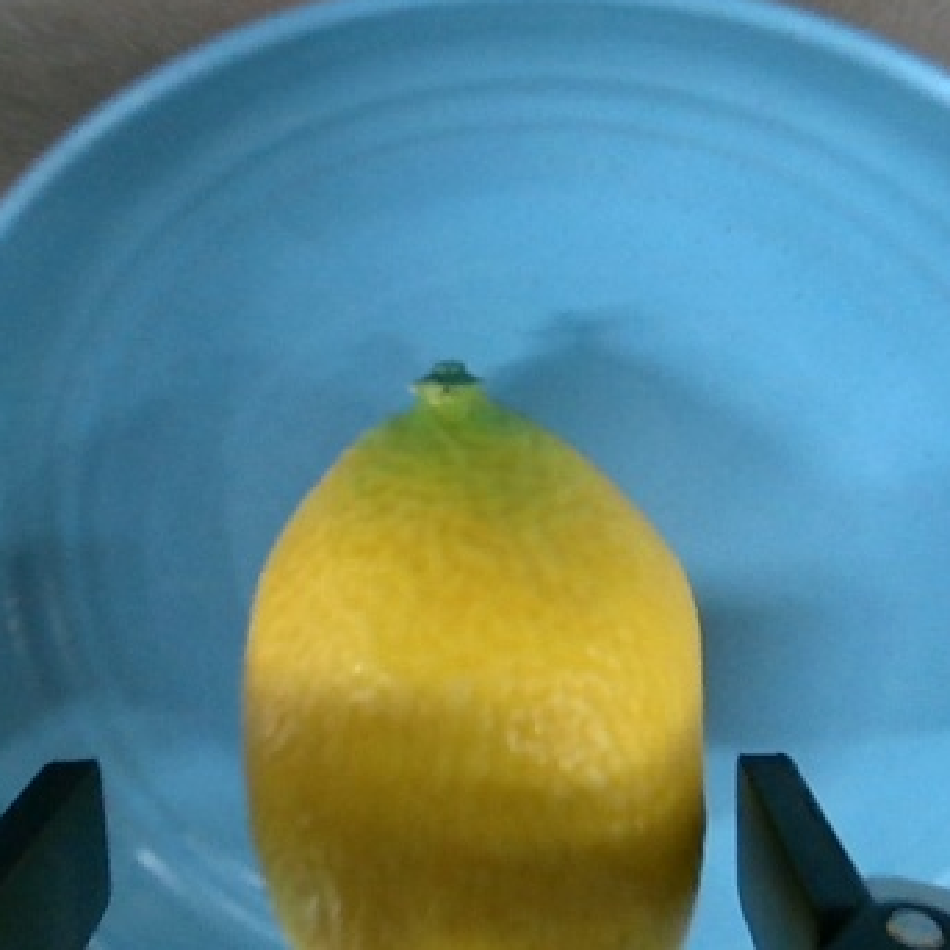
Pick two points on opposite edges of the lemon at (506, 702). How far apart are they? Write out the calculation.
True size ~ 5.8 cm
Edges: (245, 702), (702, 702)
Size in pixels = 702 - 245 = 457 px
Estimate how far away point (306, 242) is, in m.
0.16
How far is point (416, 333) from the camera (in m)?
0.16
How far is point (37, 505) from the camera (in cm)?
17.2
